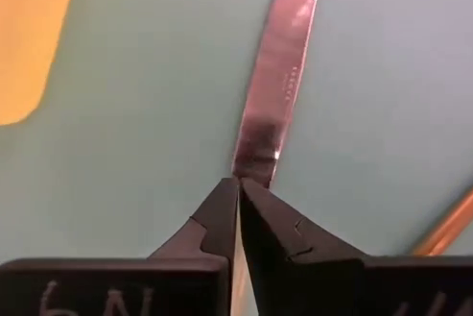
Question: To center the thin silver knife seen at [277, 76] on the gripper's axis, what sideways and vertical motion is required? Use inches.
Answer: It's 0.7 inches right and 1.3 inches up.

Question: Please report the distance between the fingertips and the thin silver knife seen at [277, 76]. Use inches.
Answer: Something like 2.2 inches.

